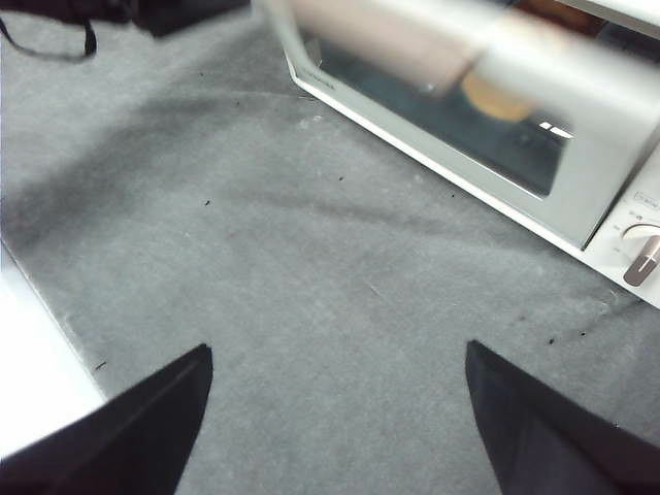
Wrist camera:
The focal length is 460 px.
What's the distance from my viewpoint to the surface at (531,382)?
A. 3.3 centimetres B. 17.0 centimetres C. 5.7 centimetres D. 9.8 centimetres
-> D
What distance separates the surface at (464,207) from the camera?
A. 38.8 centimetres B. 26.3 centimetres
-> A
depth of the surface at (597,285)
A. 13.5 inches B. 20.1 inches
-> A
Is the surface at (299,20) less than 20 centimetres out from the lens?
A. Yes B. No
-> B
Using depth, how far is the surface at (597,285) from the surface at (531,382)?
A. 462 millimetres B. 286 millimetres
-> B
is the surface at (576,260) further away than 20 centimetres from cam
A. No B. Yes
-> B
